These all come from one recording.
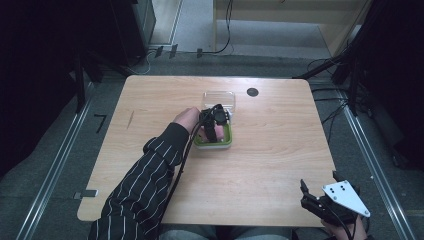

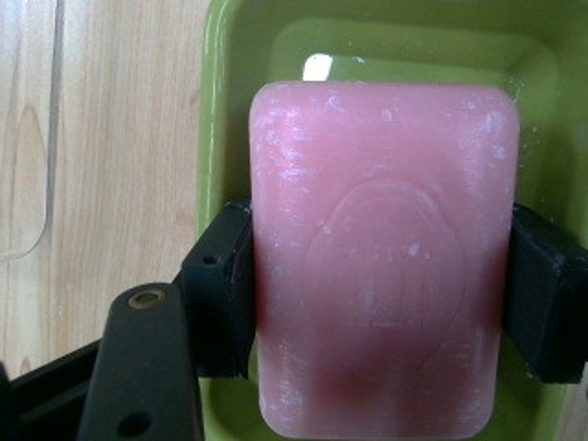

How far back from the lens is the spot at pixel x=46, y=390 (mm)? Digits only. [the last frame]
66
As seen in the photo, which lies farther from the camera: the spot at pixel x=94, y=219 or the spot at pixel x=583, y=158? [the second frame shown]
spot at pixel x=94, y=219
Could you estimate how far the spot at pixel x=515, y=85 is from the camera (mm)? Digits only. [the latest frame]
99
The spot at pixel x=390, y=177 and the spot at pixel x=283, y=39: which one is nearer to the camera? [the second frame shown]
spot at pixel x=390, y=177
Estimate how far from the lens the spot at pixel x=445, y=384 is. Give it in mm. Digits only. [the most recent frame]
74
